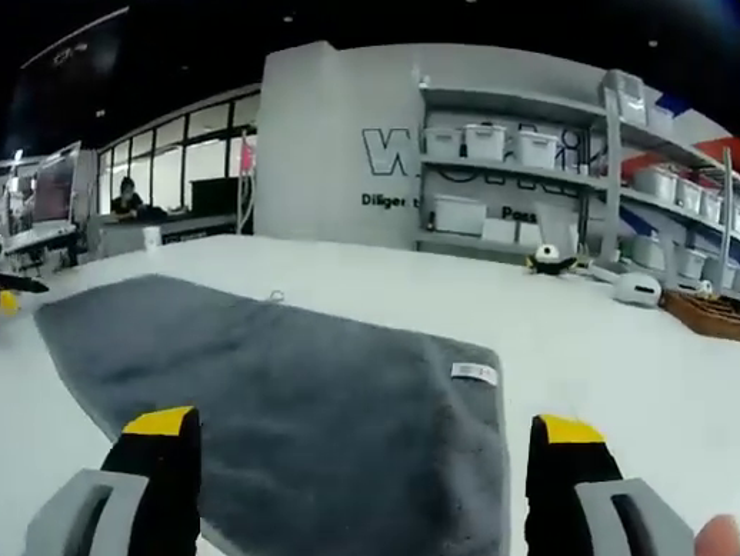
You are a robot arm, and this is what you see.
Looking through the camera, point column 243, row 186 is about 2.7 m away.
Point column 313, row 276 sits 0.7 m from the camera.
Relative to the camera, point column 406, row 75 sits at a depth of 2.4 m.
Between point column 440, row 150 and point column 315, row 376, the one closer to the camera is point column 315, row 376.
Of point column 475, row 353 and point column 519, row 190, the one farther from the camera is point column 519, row 190.
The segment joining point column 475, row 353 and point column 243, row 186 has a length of 2.9 m.
